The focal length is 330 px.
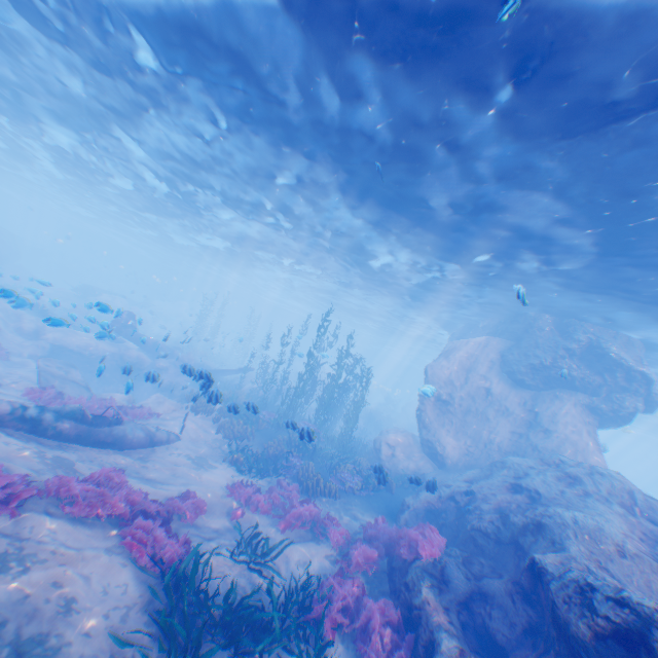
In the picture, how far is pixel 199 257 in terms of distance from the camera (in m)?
49.0

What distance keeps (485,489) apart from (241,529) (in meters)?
8.86

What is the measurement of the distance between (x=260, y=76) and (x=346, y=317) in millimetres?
41242

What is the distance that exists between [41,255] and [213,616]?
63.9 meters

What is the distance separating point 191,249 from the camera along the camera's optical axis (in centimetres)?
4475

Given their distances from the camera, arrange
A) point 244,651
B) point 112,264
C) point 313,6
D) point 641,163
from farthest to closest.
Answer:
point 112,264 → point 641,163 → point 313,6 → point 244,651

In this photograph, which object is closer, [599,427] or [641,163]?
[641,163]

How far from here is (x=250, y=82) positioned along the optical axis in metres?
10.3

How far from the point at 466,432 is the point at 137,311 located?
4398cm

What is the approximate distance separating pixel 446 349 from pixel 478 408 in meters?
4.44

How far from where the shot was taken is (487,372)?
19578 millimetres

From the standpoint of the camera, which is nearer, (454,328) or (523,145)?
(523,145)

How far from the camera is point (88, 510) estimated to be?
24.2 feet

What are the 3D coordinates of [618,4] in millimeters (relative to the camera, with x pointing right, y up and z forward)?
(4766, 5342, 5418)

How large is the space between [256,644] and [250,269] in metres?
40.2

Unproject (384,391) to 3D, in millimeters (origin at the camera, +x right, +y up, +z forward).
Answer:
(8495, -9607, 50812)

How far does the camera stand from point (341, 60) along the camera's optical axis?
834cm

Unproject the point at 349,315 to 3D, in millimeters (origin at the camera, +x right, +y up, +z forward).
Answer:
(2912, 2016, 47781)

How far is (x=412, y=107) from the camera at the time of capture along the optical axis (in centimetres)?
891

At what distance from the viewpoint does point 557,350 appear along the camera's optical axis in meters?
17.7

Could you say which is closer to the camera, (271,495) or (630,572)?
(630,572)

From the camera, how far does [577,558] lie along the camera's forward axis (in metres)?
7.12

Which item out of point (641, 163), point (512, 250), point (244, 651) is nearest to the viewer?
point (244, 651)
